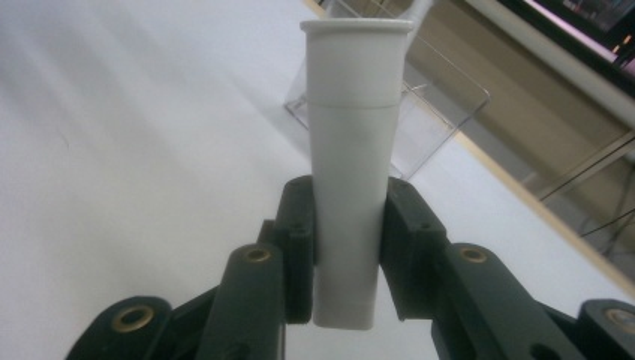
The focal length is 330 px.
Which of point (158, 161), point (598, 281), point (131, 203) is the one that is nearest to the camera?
point (131, 203)

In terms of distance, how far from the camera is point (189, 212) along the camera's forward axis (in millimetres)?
185

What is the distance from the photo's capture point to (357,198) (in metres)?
0.084

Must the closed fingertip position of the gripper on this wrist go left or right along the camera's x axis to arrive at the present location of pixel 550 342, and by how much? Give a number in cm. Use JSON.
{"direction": "right", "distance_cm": 2.5}

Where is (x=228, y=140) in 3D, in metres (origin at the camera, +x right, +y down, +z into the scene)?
(-0.064, -0.030, 0.236)

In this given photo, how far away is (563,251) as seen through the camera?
0.360 m

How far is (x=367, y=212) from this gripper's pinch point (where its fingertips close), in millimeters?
27

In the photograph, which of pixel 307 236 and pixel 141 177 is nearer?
pixel 307 236

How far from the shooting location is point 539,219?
1.267ft

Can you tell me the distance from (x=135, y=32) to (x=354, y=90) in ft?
0.890

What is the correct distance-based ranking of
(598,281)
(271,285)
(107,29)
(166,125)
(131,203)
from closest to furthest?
(271,285) → (131,203) → (166,125) → (107,29) → (598,281)

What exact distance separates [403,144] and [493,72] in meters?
1.552

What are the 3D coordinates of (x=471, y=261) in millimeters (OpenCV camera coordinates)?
(32, 17, 67)

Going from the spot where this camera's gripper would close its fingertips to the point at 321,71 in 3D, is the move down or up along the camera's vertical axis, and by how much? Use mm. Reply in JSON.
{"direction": "up", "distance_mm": 33}

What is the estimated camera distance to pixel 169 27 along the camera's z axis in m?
0.295

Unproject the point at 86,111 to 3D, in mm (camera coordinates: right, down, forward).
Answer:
(-141, -42, 197)

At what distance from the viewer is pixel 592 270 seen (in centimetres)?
36.0

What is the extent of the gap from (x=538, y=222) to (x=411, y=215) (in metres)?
0.383

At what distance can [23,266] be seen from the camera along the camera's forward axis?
135mm

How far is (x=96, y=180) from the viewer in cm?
17.3

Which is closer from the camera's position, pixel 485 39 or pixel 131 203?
pixel 131 203

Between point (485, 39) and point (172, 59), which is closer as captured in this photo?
point (172, 59)

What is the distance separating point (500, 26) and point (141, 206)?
1639 millimetres

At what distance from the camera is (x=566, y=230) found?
0.440m

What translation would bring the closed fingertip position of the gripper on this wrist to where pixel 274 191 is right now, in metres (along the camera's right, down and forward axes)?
(-0.038, -0.001, 0.112)

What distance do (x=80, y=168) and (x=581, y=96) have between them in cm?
173.9

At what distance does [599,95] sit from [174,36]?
5.214ft
